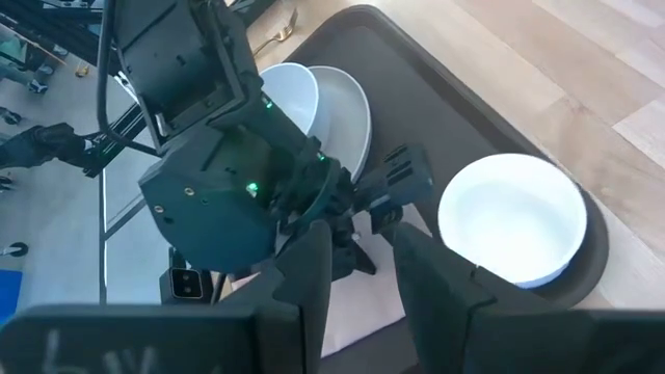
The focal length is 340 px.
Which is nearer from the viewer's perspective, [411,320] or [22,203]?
[411,320]

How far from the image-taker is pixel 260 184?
205 mm

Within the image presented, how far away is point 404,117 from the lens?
15.31 inches

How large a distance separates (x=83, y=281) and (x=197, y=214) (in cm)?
219.3

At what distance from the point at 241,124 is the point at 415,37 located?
11.90 inches

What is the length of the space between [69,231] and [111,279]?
2.320ft

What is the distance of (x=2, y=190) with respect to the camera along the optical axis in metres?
2.990

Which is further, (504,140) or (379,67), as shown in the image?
(379,67)

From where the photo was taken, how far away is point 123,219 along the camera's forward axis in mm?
1881

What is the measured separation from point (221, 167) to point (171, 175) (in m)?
0.026

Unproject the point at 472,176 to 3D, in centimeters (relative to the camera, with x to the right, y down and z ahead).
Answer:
(11.7, -0.9, 28.2)

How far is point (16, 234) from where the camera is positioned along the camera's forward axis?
2541 millimetres

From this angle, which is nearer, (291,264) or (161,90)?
(291,264)

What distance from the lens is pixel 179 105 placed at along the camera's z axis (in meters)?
0.219

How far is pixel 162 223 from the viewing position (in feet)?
0.630

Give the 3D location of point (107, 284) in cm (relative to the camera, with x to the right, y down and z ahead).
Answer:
(-117.8, 50.9, 174.7)

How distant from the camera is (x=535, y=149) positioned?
30.6 centimetres

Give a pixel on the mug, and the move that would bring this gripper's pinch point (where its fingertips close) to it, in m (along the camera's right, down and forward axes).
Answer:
(509, 219), offset (0.135, 0.008, 0.166)
